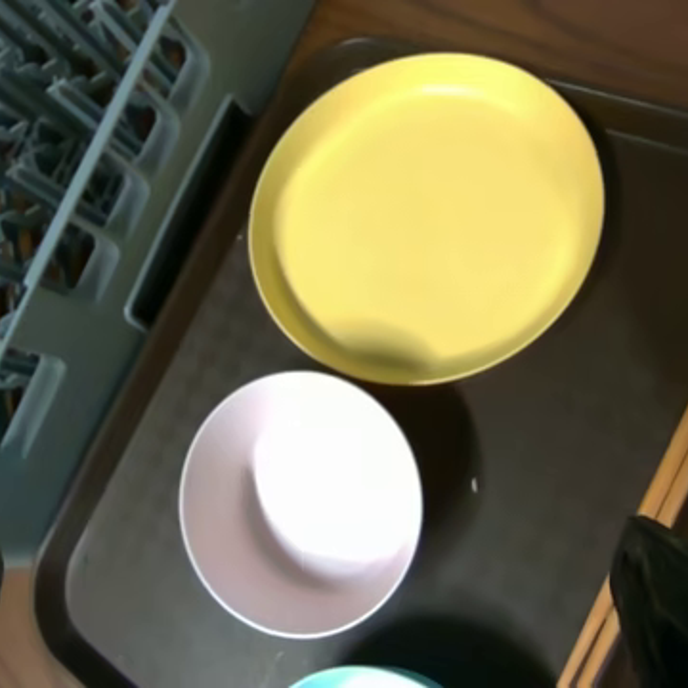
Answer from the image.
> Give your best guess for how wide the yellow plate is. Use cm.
18.4 cm
